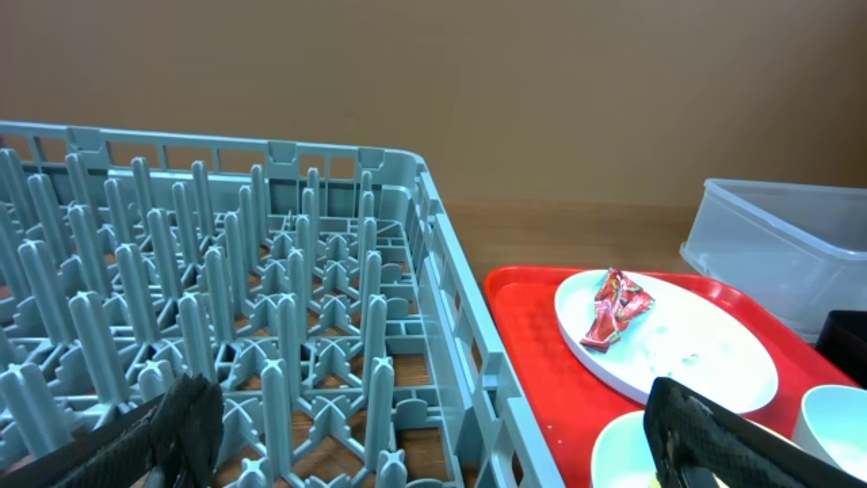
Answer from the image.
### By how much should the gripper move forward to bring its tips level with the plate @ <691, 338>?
26.2 centimeters

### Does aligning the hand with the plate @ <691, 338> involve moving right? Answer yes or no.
yes

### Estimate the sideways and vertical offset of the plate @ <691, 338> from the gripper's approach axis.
24.2 centimeters right, 18.8 centimeters down

